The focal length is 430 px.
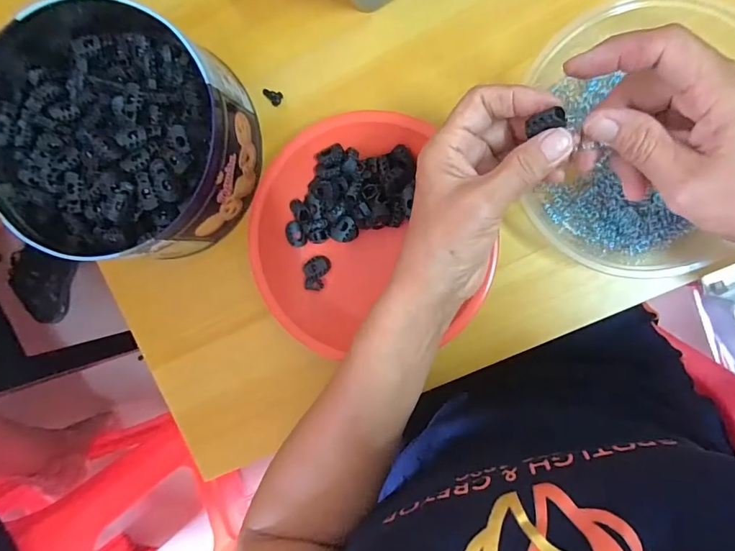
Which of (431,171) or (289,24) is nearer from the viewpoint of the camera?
(431,171)

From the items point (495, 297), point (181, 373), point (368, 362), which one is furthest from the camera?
point (181, 373)

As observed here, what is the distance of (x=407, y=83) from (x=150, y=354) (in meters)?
0.334

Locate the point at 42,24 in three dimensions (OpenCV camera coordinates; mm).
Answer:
(-242, -190, 352)

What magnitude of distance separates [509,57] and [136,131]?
11.52 inches

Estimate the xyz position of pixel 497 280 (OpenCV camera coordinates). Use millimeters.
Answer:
(109, 5, 347)

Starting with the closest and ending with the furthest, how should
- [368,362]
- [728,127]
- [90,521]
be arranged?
1. [728,127]
2. [368,362]
3. [90,521]

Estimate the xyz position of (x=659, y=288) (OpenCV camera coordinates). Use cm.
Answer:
(22.6, 1.0, 30.9)

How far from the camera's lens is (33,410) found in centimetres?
89.0

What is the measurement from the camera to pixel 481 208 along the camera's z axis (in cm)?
22.4

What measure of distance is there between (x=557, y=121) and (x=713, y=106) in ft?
0.231

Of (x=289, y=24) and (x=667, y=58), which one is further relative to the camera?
(x=289, y=24)

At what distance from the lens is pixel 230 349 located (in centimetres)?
42.7

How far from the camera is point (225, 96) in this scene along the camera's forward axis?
32.6 centimetres

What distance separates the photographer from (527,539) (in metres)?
0.193

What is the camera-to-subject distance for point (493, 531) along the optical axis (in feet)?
0.661

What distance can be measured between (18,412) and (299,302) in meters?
0.785

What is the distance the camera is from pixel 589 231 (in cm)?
31.7

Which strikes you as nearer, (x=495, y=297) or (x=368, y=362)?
(x=368, y=362)

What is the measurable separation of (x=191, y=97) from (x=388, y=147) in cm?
15.3

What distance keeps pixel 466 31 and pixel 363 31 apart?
0.277 ft

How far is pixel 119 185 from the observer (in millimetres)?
344

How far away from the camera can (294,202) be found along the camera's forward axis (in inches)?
14.44
